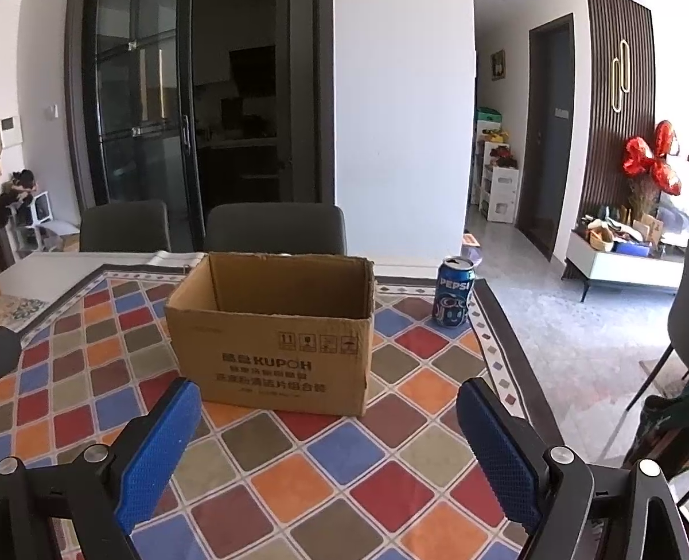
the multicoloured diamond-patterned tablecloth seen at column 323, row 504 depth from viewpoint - 30 centimeters
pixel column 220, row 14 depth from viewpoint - 223 centimeters
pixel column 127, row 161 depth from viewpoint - 165 centimeters
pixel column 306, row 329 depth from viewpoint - 35 centimeters
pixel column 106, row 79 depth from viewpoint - 142 centimeters
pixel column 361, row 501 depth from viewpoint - 31 centimeters
